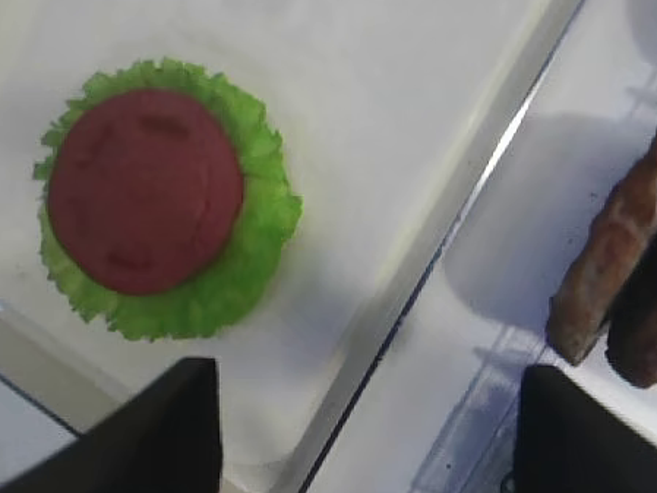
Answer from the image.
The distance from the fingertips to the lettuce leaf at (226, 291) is 18.1cm.
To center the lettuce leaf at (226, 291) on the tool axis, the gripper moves 6.1cm left and 5.5cm down.
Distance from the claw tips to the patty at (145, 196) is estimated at 20.0cm.
